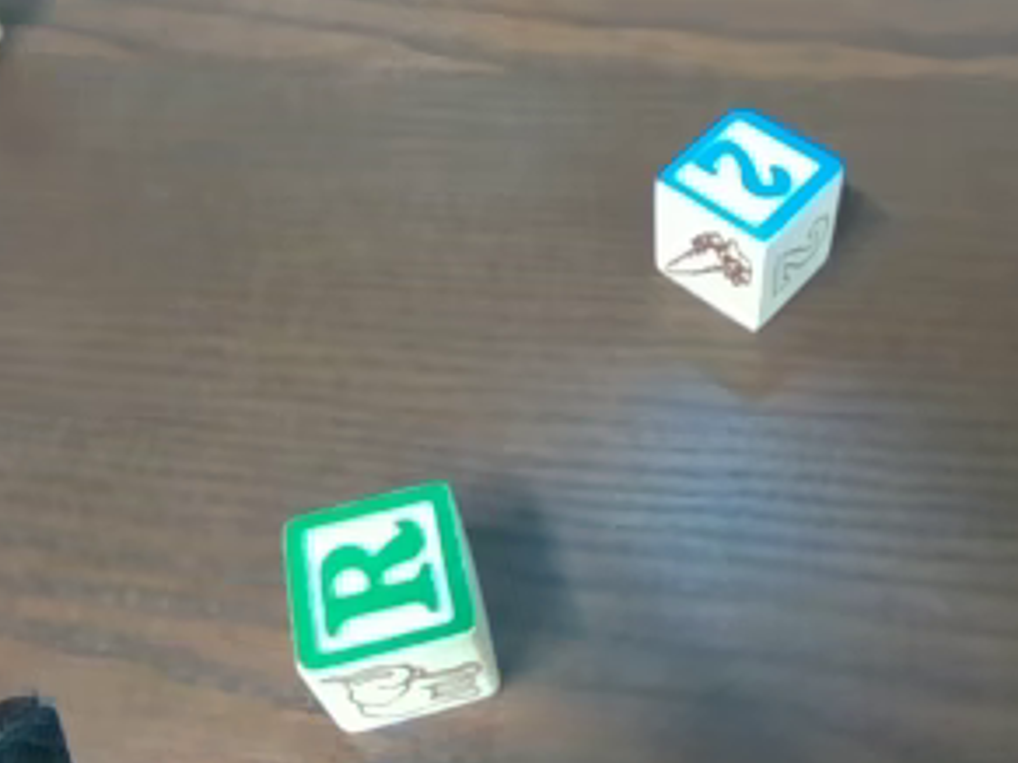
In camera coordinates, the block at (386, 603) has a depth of 187 millimetres.
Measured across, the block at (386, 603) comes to 30 millimetres.
